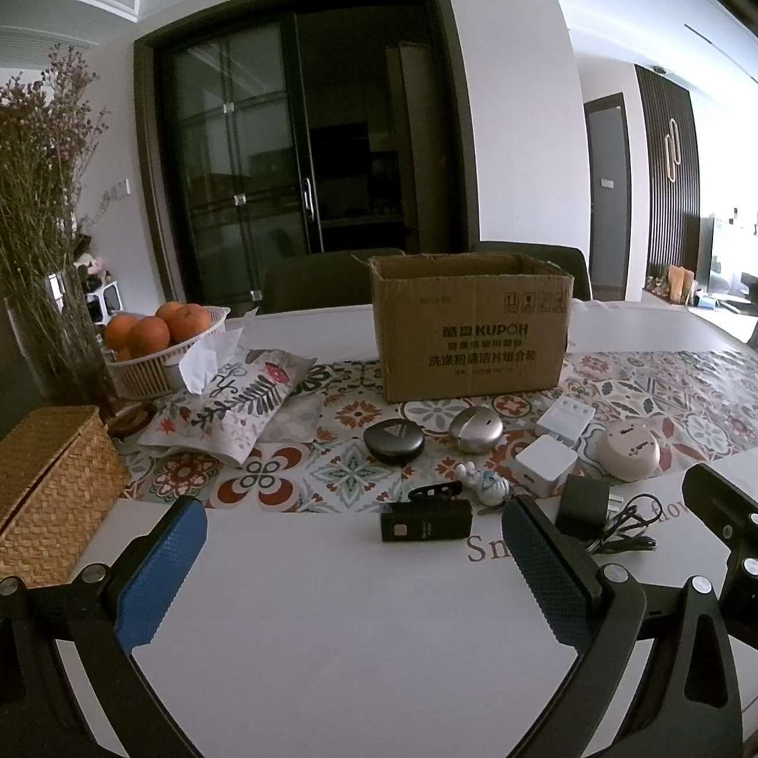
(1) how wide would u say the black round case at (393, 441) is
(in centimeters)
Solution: 5.4
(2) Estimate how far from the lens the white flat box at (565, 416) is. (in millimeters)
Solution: 343
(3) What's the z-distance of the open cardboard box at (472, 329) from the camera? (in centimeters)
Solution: 37.0
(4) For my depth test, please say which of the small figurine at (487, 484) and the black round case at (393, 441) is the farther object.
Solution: black round case
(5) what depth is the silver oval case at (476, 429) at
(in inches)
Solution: 13.0
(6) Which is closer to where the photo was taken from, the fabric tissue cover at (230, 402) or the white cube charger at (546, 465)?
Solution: white cube charger
